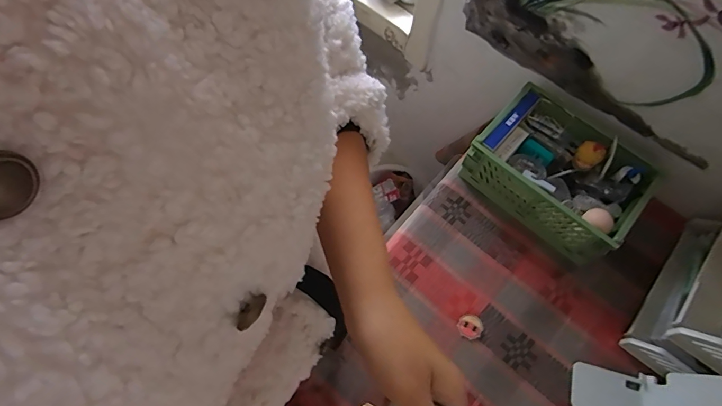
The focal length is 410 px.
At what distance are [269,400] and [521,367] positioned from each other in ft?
1.271

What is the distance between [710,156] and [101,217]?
0.744m

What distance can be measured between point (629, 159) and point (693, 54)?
0.176 metres

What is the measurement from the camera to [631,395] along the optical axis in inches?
22.63

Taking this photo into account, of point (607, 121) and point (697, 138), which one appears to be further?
point (607, 121)

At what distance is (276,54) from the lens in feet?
0.594

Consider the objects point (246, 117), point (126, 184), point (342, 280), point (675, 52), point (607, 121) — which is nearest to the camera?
point (126, 184)

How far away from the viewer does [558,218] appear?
2.025 ft

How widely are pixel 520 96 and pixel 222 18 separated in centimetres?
63.2

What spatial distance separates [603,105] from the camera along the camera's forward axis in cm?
65.5

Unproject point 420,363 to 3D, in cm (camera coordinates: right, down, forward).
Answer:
(3.8, 10.2, 26.1)

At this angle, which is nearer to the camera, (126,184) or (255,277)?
(126,184)

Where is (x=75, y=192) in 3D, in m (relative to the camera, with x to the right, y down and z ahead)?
(-0.096, -0.004, 0.139)

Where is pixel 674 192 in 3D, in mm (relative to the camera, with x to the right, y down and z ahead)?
(512, -18, 673)

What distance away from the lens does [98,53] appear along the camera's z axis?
13.0 centimetres

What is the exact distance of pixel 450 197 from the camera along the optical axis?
0.707 m

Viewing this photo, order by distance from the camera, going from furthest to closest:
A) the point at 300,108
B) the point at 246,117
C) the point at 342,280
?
1. the point at 342,280
2. the point at 300,108
3. the point at 246,117

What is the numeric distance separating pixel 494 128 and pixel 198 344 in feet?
1.967

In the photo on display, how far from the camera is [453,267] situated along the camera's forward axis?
2.154 feet

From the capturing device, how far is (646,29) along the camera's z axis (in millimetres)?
535

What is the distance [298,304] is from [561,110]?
0.536 metres

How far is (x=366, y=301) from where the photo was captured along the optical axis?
0.916 feet

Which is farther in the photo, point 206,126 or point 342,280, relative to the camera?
point 342,280
